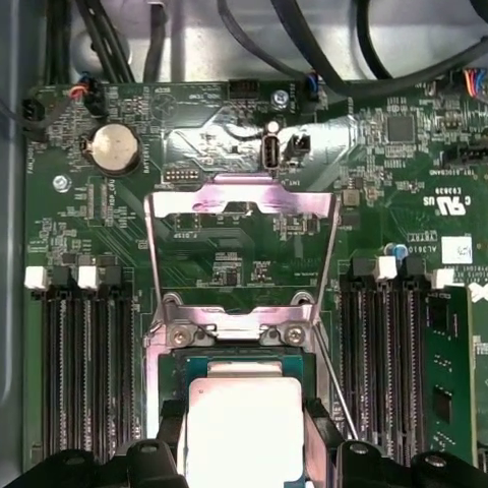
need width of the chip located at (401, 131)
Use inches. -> 0.5 inches
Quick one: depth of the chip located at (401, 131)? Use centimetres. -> 17.4 centimetres
